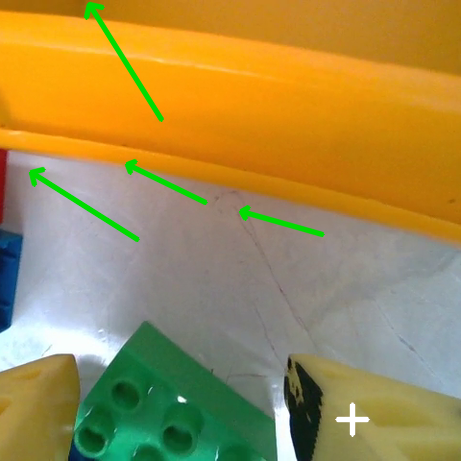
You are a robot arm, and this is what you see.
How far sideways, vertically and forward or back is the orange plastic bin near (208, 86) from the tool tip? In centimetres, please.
right by 0.3, up by 6.7, back by 0.9
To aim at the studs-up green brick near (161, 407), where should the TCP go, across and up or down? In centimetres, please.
left by 0.5, down by 0.9
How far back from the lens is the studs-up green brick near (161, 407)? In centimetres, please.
9.4
